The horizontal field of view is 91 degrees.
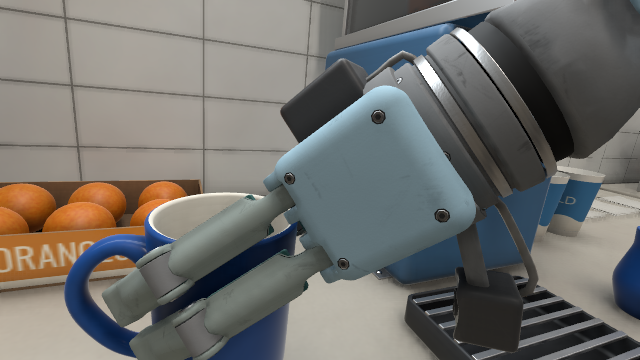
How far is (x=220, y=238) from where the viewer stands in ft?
0.384

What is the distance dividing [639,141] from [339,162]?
1.710m

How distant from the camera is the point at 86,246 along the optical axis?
32.9cm

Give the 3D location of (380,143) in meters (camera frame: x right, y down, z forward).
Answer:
(0.018, -0.011, 0.093)

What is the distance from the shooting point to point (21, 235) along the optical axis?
30.5 centimetres

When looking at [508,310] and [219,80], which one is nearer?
[508,310]

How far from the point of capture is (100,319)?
16.2 cm

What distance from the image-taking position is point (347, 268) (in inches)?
4.14

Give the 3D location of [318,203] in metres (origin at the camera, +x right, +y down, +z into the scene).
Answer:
(-0.001, 0.008, 0.104)

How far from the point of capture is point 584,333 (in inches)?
12.38

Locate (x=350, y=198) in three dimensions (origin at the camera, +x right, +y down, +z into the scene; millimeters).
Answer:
(10, 6, 100)

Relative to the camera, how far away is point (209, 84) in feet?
1.920

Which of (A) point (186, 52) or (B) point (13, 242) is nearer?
(B) point (13, 242)

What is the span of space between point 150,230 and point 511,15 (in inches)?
6.37

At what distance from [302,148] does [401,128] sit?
33 millimetres

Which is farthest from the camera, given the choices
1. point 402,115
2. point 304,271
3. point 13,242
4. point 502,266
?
point 502,266

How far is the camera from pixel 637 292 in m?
0.354

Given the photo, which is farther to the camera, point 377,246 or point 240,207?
point 240,207

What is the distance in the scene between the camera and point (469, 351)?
28.4cm

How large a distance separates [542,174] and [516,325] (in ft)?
0.197

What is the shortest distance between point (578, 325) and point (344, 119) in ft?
1.111

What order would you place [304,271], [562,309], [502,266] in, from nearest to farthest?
1. [304,271]
2. [562,309]
3. [502,266]

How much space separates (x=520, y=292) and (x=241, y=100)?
1.906 ft
